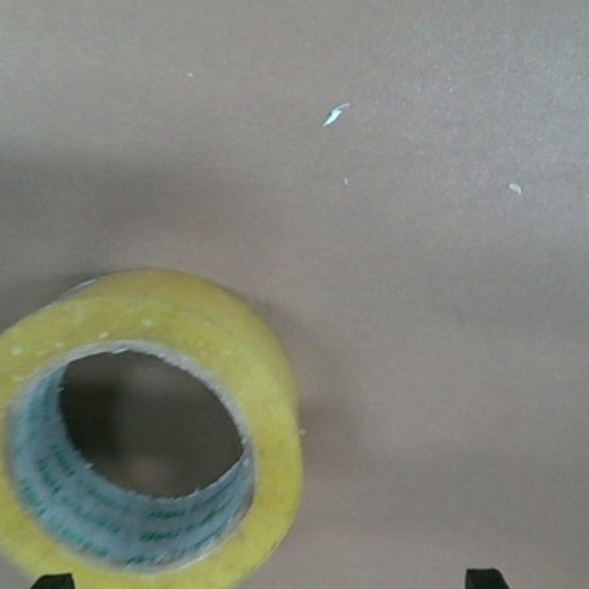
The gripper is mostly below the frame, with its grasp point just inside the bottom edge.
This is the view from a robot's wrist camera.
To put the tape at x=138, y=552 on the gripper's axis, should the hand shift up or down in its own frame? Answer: down
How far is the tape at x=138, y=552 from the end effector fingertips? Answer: 8.4 cm
